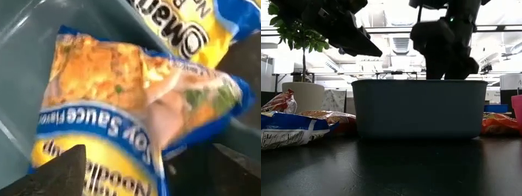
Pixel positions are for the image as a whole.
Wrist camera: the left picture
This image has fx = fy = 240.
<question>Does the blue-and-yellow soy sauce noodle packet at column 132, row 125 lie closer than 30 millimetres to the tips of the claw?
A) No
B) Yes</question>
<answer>B</answer>
